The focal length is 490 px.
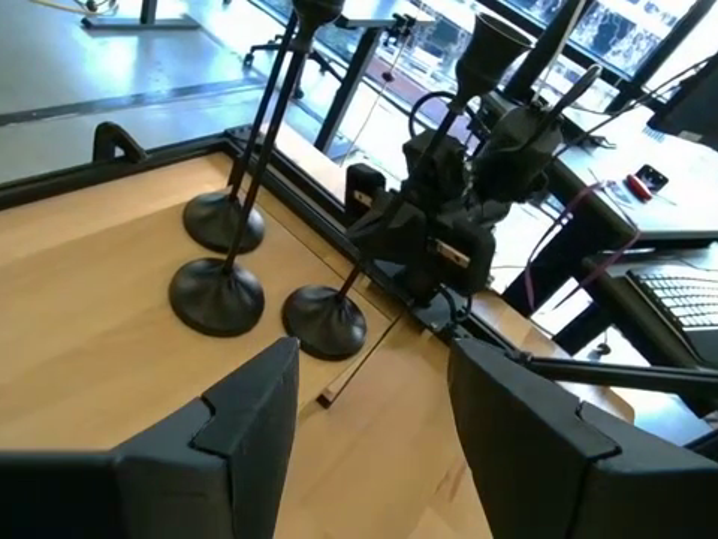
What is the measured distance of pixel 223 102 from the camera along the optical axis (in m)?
2.58

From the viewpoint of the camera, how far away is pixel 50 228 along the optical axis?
19.61 inches

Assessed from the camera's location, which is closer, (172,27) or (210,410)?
(210,410)

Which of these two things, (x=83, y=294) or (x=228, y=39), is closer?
(x=83, y=294)

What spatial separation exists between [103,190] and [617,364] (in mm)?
632

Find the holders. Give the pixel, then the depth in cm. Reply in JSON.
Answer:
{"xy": [217, 295], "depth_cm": 32.9}

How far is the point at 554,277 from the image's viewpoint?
0.94 m

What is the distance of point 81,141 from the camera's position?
1885mm

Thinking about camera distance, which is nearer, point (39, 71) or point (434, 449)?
point (434, 449)

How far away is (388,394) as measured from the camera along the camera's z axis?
0.55 m

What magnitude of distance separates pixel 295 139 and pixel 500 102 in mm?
462

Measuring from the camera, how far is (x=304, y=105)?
288.8 centimetres

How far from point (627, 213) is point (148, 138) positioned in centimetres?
191.1

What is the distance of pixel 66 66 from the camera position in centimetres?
219.8

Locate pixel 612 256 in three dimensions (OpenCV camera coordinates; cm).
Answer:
(44.2, -2.2, 87.4)

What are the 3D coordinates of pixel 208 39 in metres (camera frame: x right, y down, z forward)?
(-0.966, -1.471, 3.047)

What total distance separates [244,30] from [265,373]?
3.78m

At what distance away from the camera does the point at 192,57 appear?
2.79 m
